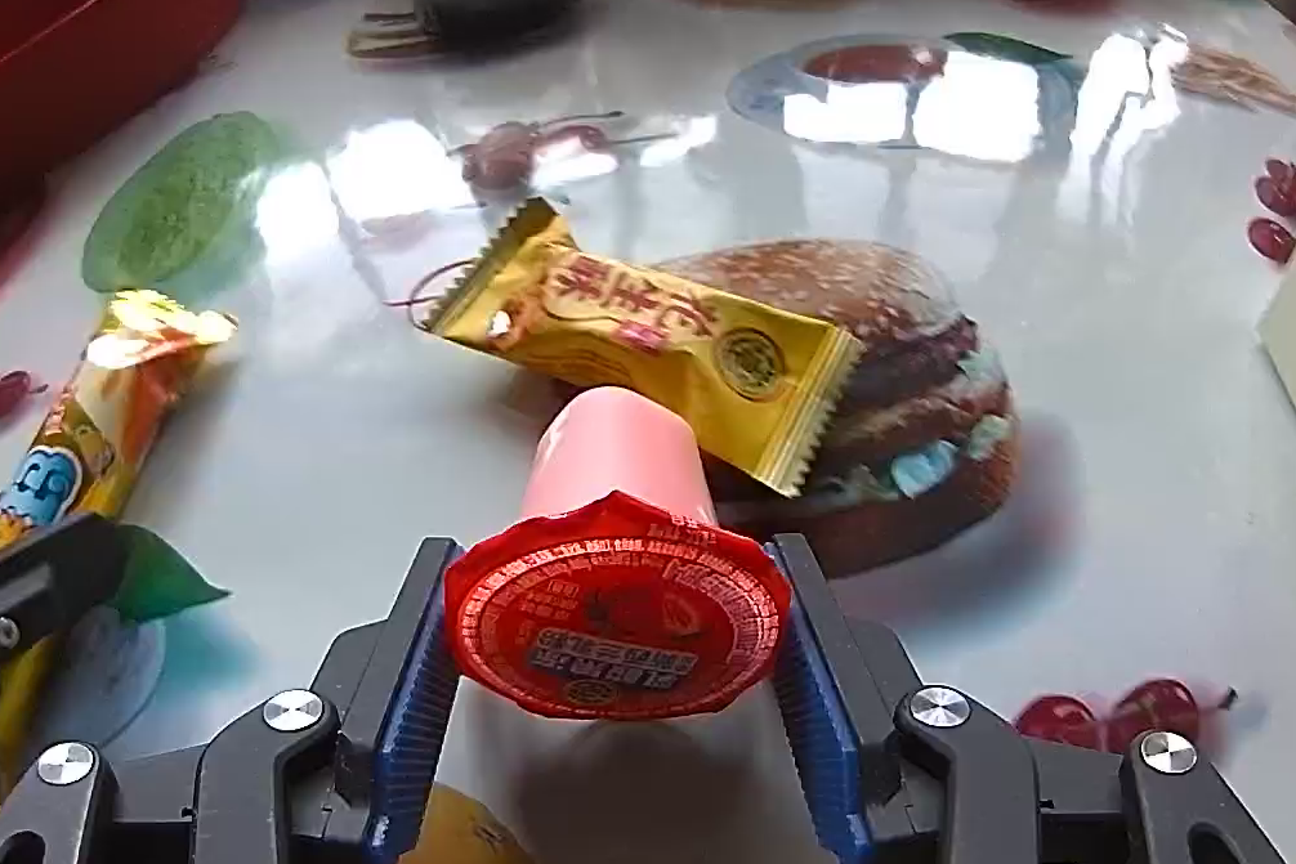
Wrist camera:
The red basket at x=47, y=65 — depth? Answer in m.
roughly 0.240 metres

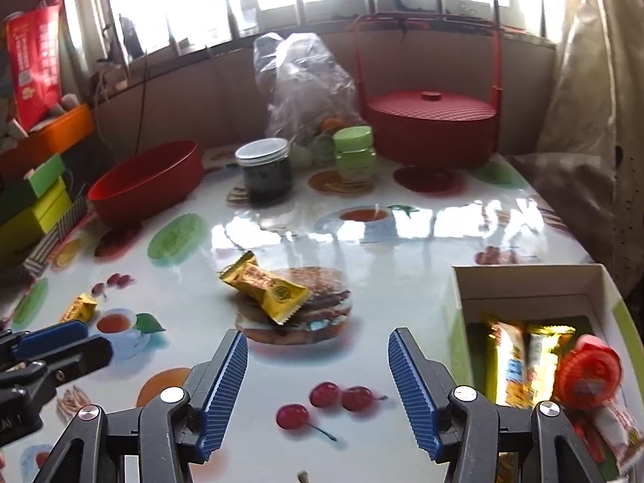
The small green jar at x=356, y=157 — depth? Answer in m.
roughly 0.360 metres

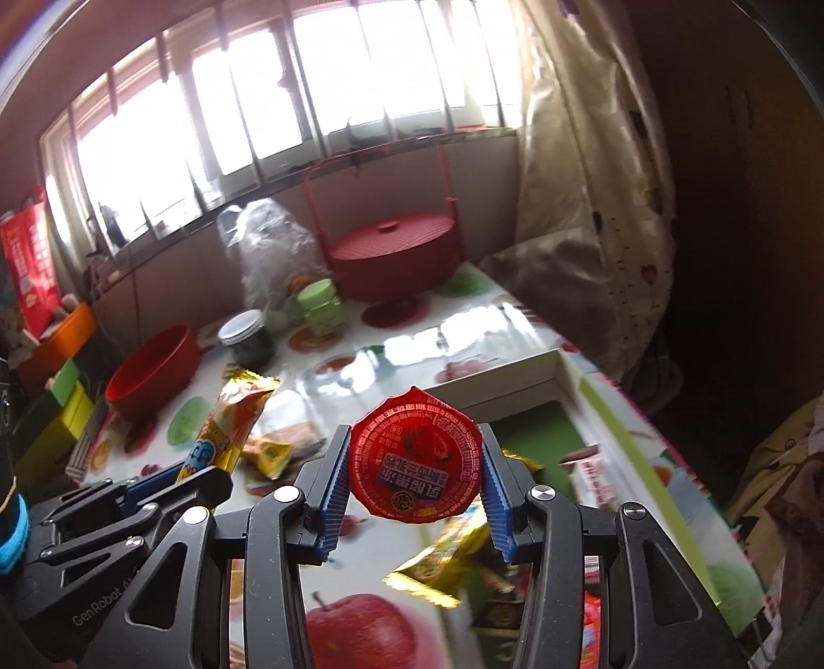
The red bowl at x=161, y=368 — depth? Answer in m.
roughly 0.373 metres

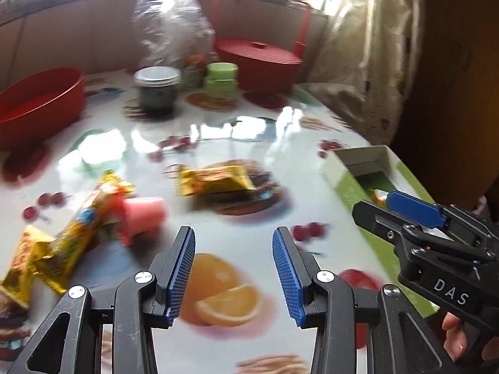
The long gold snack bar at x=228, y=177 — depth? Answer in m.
roughly 0.241 metres

